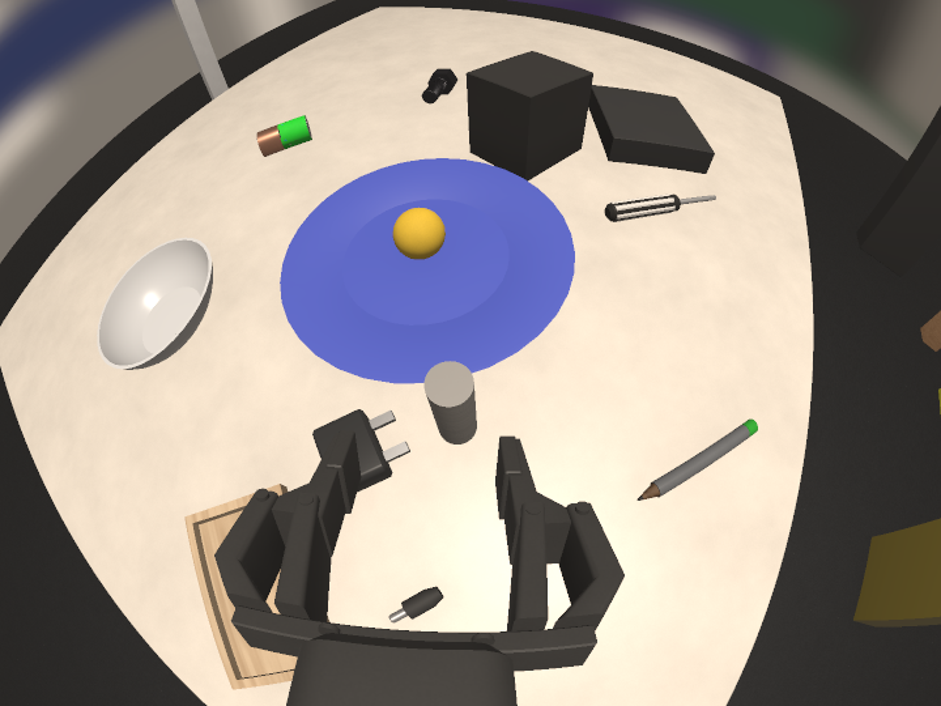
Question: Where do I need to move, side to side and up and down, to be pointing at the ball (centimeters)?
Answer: 1.6 cm left; 6.0 cm up.

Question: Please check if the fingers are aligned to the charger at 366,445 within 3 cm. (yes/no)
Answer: No.

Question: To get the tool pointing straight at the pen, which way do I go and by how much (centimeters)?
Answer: 16.0 cm right; 5.3 cm down.

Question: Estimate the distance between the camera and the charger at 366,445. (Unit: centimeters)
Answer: 22.6 cm.

